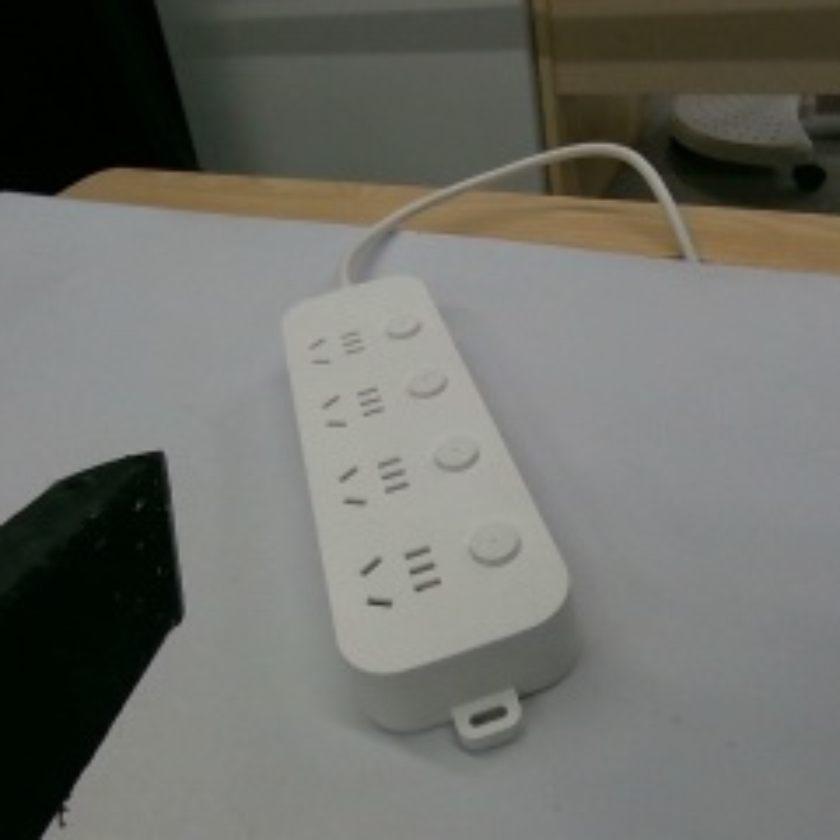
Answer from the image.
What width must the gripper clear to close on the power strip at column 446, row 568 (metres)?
0.067 metres.
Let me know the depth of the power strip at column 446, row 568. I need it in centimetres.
22.2 centimetres.
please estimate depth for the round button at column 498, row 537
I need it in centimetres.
22.5 centimetres.
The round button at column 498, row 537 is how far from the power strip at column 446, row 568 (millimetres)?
18 millimetres.
